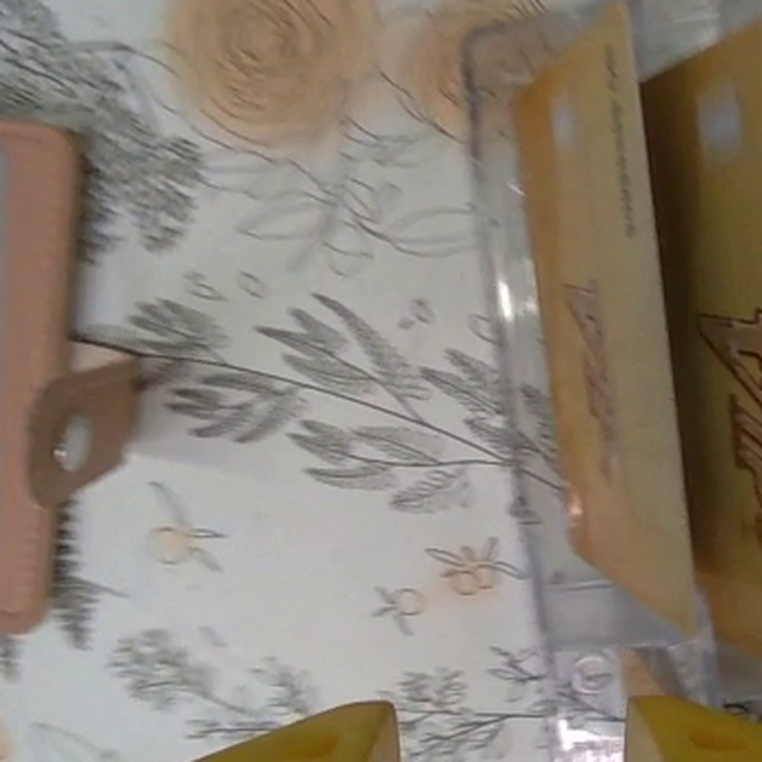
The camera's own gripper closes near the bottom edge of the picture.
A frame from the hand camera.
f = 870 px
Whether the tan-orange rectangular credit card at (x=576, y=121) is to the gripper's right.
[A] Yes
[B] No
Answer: A
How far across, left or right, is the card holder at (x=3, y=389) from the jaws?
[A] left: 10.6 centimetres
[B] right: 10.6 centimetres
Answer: A
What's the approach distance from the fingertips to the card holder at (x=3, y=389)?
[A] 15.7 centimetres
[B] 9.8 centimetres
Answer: B
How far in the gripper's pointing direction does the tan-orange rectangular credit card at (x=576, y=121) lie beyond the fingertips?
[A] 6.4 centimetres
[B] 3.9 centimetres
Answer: A
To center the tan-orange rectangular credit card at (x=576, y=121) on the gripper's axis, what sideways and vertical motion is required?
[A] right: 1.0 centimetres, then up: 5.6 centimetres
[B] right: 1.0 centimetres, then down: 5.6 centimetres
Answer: A
